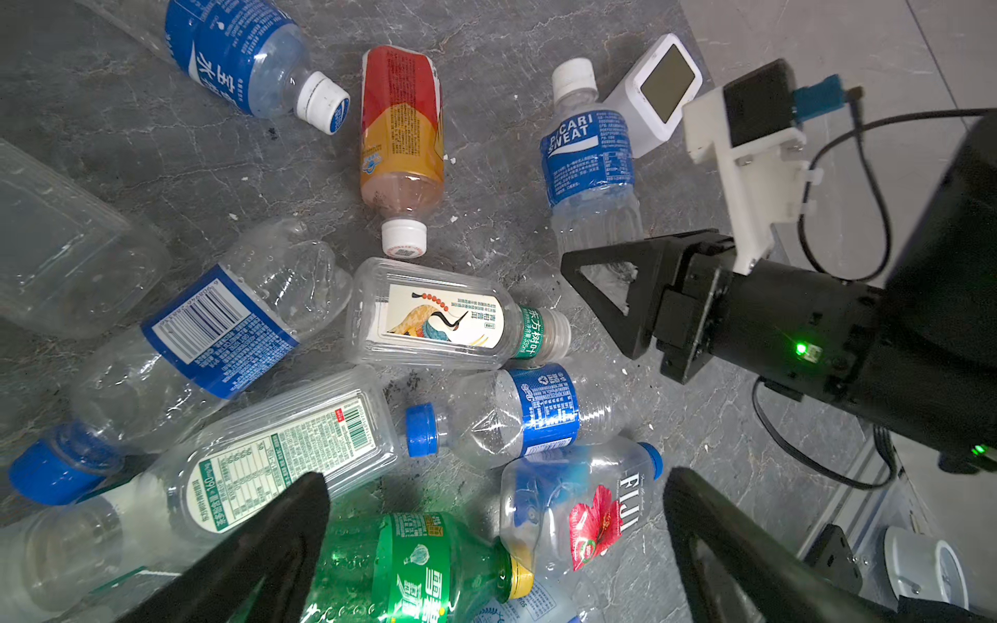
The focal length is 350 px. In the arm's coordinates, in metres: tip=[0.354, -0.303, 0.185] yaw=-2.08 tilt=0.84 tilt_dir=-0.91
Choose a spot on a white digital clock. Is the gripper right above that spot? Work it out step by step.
White digital clock: pixel (661, 81)
Going straight down, the gripper lands at: (405, 447)
Offset right in the picture: about 0.252 m
Offset up in the picture: about 0.343 m
Picture right, in the arm's axes = (cos(yaw), sin(yaw)) = (cos(-2.08), sin(-2.08)) = (-0.487, -0.873)
Picture up, in the arm's axes = (-sin(yaw), cos(yaw)) = (0.873, -0.487)
Move = offset right * picture right + offset up * picture up = 0.252 * (-0.487, -0.873) + 0.343 * (0.873, -0.487) = (0.177, -0.387) m
New position = tip + move = (0.354, -0.303) + (0.177, -0.387) = (0.531, -0.690) m
Distance to move = sqrt(0.177^2 + (-0.387)^2) = 0.426 m
Lined up (within 0.02 m)? 0.426 >= 0.02, so no
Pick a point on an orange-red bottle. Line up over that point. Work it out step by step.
Orange-red bottle: pixel (401, 135)
Going straight down, the gripper lands at: (405, 447)
Offset right in the picture: about -0.020 m
Offset up in the picture: about 0.182 m
Picture right, in the arm's axes = (cos(yaw), sin(yaw)) = (cos(-2.08), sin(-2.08)) = (-0.487, -0.873)
Picture up, in the arm's axes = (-sin(yaw), cos(yaw)) = (0.873, -0.487)
Move = offset right * picture right + offset up * picture up = -0.020 * (-0.487, -0.873) + 0.182 * (0.873, -0.487) = (0.169, -0.071) m
New position = tip + move = (0.354, -0.303) + (0.169, -0.071) = (0.523, -0.374) m
Distance to move = sqrt(0.169^2 + (-0.071)^2) = 0.183 m
Lined up already (within 0.02 m)? 0.183 >= 0.02, so no
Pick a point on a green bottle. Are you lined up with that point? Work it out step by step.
Green bottle: pixel (411, 566)
Going straight down, the gripper lands at: (405, 447)
Offset right in the picture: about 0.002 m
Offset up in the picture: about -0.051 m
Picture right, in the arm's axes = (cos(yaw), sin(yaw)) = (cos(-2.08), sin(-2.08)) = (-0.487, -0.873)
Picture up, in the arm's axes = (-sin(yaw), cos(yaw)) = (0.873, -0.487)
Move = offset right * picture right + offset up * picture up = 0.002 * (-0.487, -0.873) + (-0.051) * (0.873, -0.487) = (-0.045, 0.023) m
New position = tip + move = (0.354, -0.303) + (-0.045, 0.023) = (0.309, -0.280) m
Distance to move = sqrt((-0.045)^2 + 0.023^2) = 0.051 m
Lined up (within 0.02 m)? 0.051 >= 0.02, so no
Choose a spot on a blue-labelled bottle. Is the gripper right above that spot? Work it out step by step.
Blue-labelled bottle: pixel (588, 156)
Going straight down, the gripper lands at: (405, 447)
Offset right in the picture: about 0.103 m
Offset up in the picture: about 0.179 m
Picture right, in the arm's axes = (cos(yaw), sin(yaw)) = (cos(-2.08), sin(-2.08)) = (-0.487, -0.873)
Picture up, in the arm's axes = (-sin(yaw), cos(yaw)) = (0.873, -0.487)
Move = offset right * picture right + offset up * picture up = 0.103 * (-0.487, -0.873) + 0.179 * (0.873, -0.487) = (0.106, -0.177) m
New position = tip + move = (0.354, -0.303) + (0.106, -0.177) = (0.460, -0.480) m
Distance to move = sqrt(0.106^2 + (-0.177)^2) = 0.206 m
Lined up (within 0.02 m)? 0.206 >= 0.02, so no
